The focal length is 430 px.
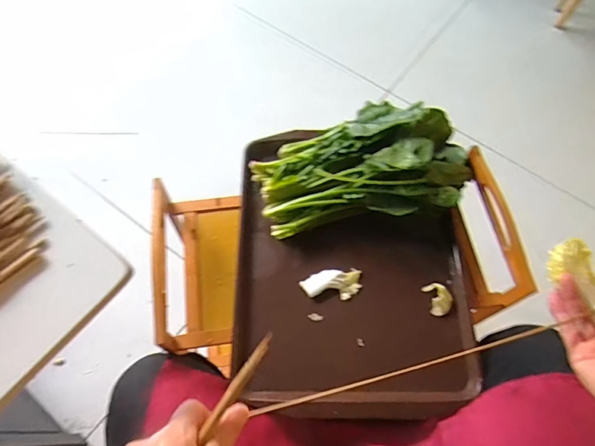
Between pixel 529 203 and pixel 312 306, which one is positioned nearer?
pixel 312 306

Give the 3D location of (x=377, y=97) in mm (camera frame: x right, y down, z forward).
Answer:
(239, -372, 1270)

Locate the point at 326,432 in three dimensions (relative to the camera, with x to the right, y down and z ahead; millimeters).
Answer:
(35, 259, 528)

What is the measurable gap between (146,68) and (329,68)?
62.5cm

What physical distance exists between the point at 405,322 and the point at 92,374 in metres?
0.701

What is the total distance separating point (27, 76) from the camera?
1347mm

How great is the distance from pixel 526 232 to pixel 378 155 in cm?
100.9

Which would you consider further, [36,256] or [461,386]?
[461,386]

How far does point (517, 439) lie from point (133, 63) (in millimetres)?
1513

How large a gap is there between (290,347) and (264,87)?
1056mm

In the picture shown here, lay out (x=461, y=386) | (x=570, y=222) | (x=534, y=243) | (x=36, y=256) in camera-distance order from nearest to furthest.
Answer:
(x=36, y=256), (x=461, y=386), (x=570, y=222), (x=534, y=243)

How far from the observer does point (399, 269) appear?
24.19 inches

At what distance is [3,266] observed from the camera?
27.9cm

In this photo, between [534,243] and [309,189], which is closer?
[309,189]

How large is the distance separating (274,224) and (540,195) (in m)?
1.016

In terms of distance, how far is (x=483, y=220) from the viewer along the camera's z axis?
2.095 ft

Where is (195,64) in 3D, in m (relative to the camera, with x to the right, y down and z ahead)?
(-0.356, -0.552, 1.489)

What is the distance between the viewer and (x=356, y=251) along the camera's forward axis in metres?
0.616

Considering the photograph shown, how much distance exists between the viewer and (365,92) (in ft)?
4.216

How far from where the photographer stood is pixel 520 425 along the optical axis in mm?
469

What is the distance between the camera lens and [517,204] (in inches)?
54.21

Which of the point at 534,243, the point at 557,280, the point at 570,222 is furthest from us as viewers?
the point at 534,243

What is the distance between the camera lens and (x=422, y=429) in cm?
50.8
